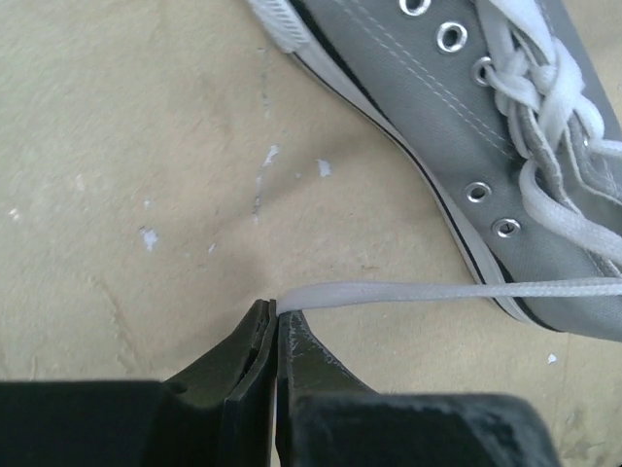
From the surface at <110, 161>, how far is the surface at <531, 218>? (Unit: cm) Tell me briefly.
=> From the surface at <110, 161> to the surface at <531, 218> it is 14.5 cm.
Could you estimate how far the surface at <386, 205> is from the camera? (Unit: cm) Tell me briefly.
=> In camera coordinates, the surface at <386, 205> has a depth of 17.6 cm.
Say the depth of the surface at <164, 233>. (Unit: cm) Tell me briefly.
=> The surface at <164, 233> appears at a camera distance of 15.2 cm.
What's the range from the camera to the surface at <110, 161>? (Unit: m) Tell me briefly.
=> Looking through the camera, the surface at <110, 161> is about 0.142 m away.
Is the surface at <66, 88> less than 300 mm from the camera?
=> Yes
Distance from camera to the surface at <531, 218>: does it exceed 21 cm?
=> No
